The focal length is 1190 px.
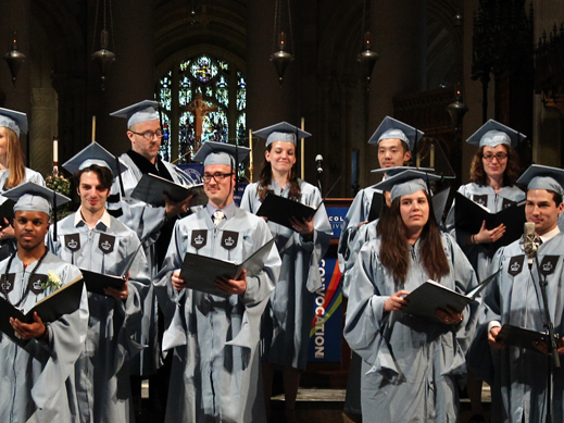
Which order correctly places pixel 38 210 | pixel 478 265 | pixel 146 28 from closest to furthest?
pixel 38 210 < pixel 478 265 < pixel 146 28

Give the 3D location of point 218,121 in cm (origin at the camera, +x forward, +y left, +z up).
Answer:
(3304, 175, 248)

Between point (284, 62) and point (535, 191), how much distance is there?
10.8 metres

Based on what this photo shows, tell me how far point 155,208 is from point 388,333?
191 centimetres

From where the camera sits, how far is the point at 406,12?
24274 millimetres

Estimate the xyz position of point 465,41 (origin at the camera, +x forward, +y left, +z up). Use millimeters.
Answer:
(23712, -3563, 3284)

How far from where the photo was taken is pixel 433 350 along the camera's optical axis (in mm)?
6020

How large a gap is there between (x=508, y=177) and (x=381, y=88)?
659 inches

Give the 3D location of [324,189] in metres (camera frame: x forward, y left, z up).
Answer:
(28.06, -0.99, 0.50)

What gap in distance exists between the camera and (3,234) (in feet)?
23.0

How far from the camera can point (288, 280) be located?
747 centimetres

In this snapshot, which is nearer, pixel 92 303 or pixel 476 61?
pixel 92 303

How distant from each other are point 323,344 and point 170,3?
24092mm

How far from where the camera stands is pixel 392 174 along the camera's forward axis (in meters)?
6.53

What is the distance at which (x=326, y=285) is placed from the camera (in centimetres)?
855

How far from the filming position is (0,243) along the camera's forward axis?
6926mm

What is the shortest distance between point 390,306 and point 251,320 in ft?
2.90

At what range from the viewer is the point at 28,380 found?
5755mm

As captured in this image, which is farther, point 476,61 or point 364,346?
point 476,61

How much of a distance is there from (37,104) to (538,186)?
25958 mm

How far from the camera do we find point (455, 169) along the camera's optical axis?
22789 mm

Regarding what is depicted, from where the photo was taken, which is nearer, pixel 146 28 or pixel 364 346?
pixel 364 346

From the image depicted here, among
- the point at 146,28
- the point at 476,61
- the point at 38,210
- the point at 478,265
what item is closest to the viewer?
the point at 38,210
